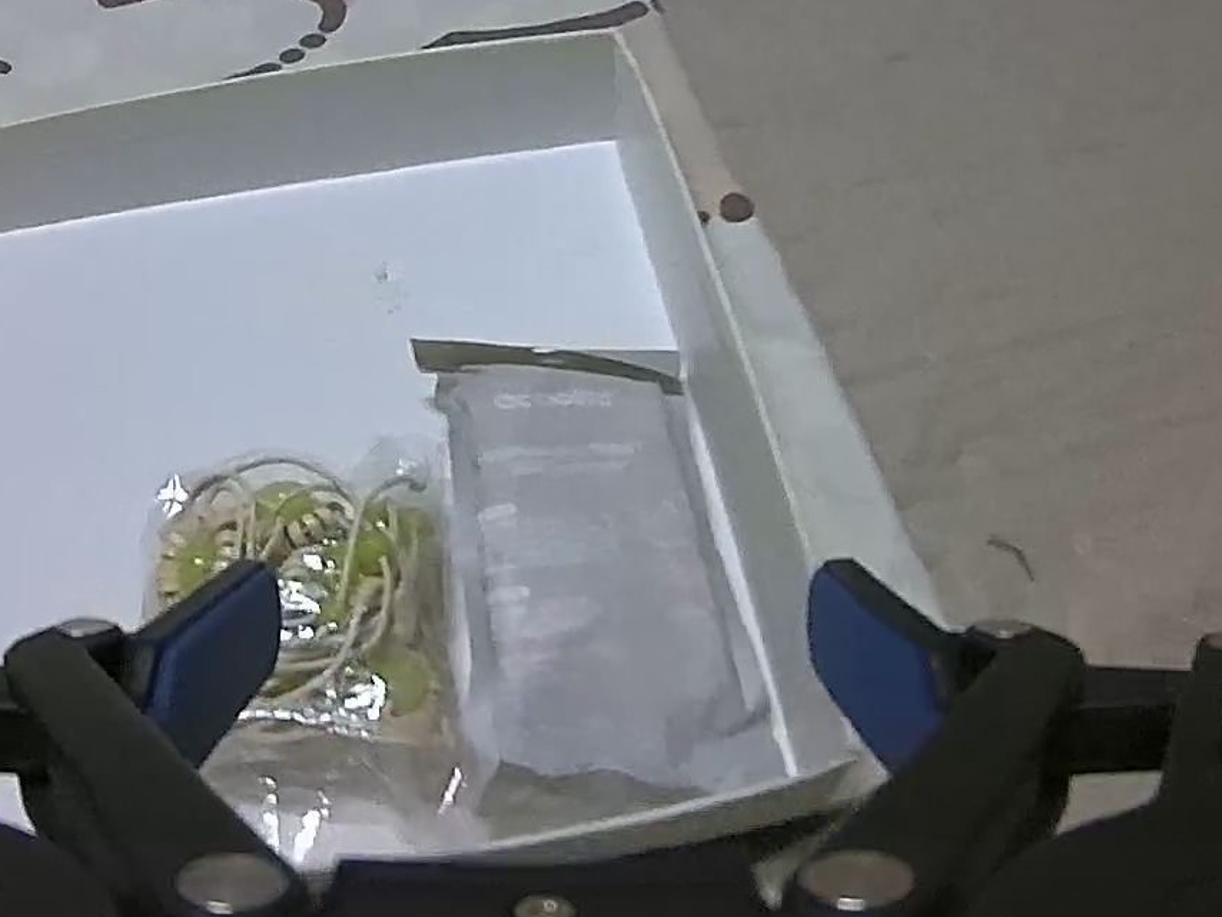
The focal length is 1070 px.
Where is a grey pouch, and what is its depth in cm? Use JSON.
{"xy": [605, 654], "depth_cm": 25.1}
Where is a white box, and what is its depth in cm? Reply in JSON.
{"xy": [26, 324], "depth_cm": 36.0}
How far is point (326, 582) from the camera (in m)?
0.256
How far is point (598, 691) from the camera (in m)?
0.245
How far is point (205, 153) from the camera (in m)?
0.385
